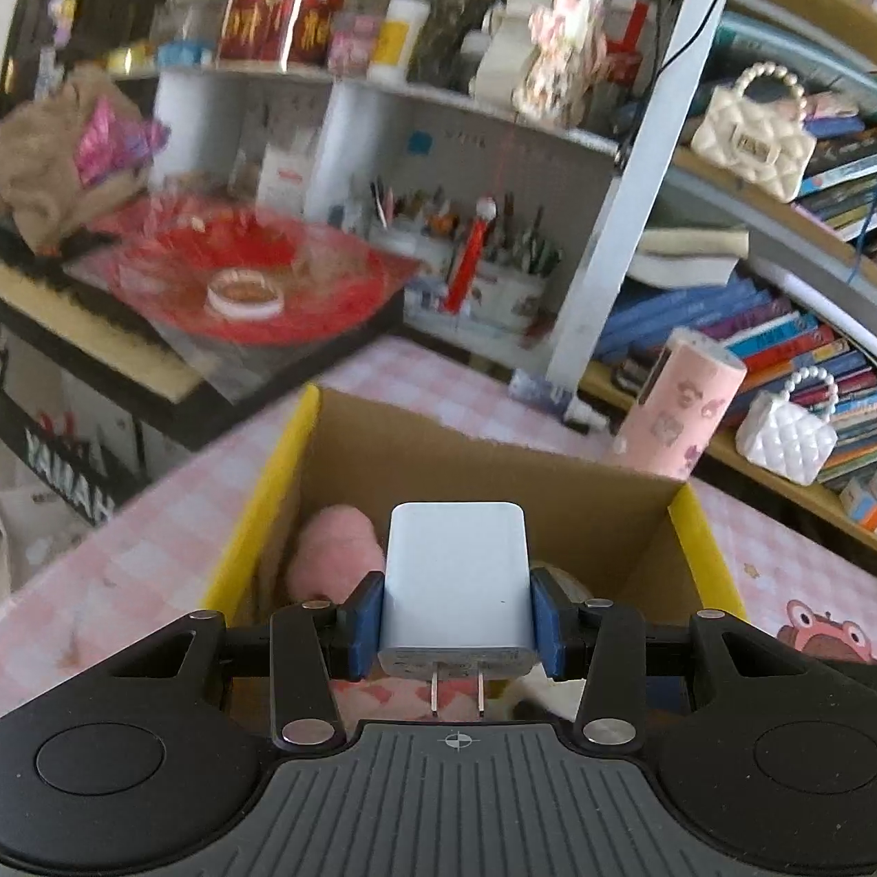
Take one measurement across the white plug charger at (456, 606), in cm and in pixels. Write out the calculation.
Physical size ~ 4.7 cm
Edge pixels: (456, 503), (457, 677)
Apparent size = sqrt((457 - 456)**2 + (677 - 503)**2) = 174 px
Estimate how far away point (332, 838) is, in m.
0.042
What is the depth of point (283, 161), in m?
0.663
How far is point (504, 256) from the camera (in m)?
0.714
